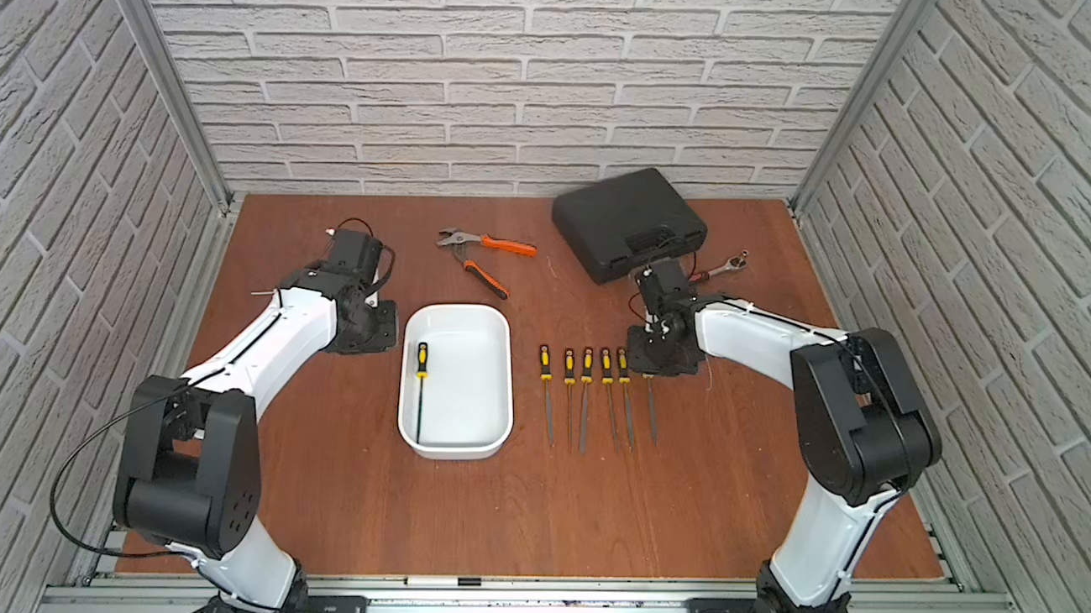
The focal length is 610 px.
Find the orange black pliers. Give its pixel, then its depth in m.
(458, 239), 1.150 m
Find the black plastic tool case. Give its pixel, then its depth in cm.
(615, 226), 112.7 cm
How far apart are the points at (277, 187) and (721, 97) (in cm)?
88.0
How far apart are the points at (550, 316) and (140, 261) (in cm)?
68.3
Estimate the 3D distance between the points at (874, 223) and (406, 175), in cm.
85.7
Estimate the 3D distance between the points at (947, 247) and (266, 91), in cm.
111.4
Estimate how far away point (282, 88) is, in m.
1.077
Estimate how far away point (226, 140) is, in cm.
116.5
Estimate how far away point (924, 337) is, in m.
0.924
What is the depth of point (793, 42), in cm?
100.8
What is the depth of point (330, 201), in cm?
123.0
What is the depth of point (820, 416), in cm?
51.4
